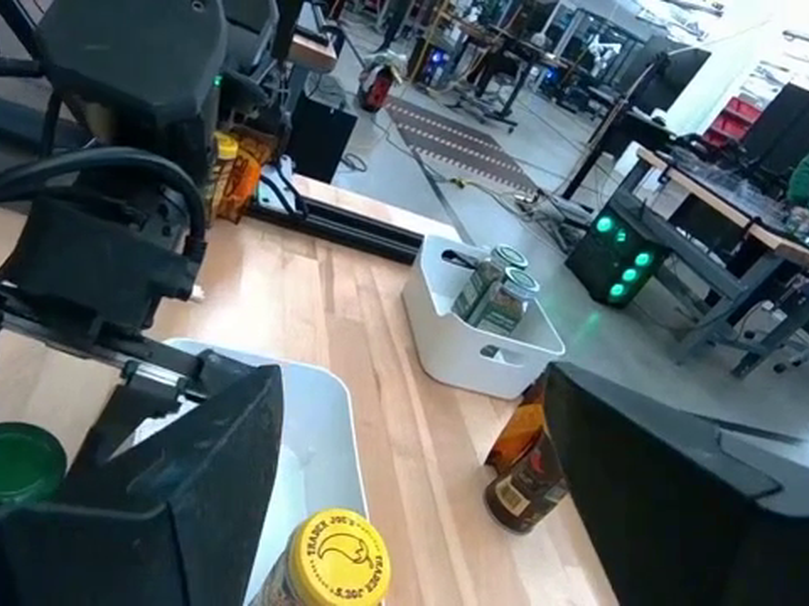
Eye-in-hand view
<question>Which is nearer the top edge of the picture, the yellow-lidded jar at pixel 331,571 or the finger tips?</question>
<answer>The finger tips.</answer>
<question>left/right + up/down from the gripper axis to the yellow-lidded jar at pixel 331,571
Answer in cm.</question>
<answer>Left 2.1cm / down 14.4cm.</answer>
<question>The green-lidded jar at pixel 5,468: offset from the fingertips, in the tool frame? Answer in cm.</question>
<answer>Left 15.5cm / down 8.9cm / forward 9.0cm.</answer>
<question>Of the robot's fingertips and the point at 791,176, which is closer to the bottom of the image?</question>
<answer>The robot's fingertips.</answer>
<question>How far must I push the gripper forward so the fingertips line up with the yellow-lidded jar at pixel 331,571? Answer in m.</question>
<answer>Roughly 0.089m.</answer>
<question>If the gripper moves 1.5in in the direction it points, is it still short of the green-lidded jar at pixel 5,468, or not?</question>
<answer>Yes.</answer>
